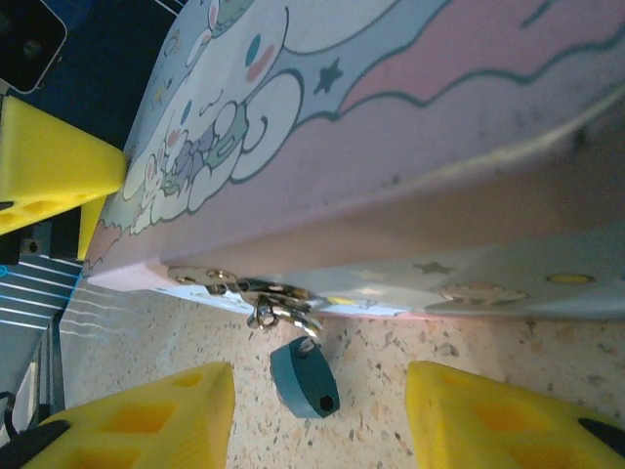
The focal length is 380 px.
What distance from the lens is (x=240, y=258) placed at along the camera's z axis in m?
0.067

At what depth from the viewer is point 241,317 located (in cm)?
18.9

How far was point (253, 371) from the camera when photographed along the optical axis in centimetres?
16.8

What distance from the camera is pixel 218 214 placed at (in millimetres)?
66

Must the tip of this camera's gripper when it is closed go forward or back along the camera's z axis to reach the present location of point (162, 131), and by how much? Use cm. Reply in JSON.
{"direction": "forward", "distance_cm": 2.6}

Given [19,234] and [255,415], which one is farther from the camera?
[19,234]

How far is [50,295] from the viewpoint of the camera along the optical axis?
59.1 cm

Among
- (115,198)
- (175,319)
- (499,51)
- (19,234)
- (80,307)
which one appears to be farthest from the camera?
(80,307)

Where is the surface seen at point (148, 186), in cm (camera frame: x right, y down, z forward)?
(-4.7, -1.5, 10.9)

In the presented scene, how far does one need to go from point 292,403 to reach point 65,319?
0.522m

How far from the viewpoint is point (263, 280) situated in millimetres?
85

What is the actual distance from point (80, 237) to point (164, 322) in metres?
0.084

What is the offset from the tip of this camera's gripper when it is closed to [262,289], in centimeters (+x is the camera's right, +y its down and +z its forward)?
(-1.4, -2.2, 0.0)

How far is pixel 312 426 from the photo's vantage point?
0.132 meters

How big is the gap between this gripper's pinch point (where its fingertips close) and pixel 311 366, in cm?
3.2

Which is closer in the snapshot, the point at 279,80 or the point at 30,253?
the point at 279,80

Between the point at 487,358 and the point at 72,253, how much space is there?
8.07 inches

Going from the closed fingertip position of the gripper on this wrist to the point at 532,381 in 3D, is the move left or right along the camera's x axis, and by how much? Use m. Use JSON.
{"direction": "right", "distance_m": 0.049}

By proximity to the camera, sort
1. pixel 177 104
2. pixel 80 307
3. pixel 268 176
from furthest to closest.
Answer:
1. pixel 80 307
2. pixel 177 104
3. pixel 268 176

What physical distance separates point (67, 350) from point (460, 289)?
1.665ft

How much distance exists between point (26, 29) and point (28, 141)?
0.100 m

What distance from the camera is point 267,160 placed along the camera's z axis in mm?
59

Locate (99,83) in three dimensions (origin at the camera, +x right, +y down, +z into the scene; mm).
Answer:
(-327, -236, 576)

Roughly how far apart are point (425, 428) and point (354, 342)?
0.053 meters

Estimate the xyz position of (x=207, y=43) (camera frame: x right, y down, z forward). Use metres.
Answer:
(-0.032, -0.058, 0.112)

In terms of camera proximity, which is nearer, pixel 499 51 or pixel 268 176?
pixel 499 51

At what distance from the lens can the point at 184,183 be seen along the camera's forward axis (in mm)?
85
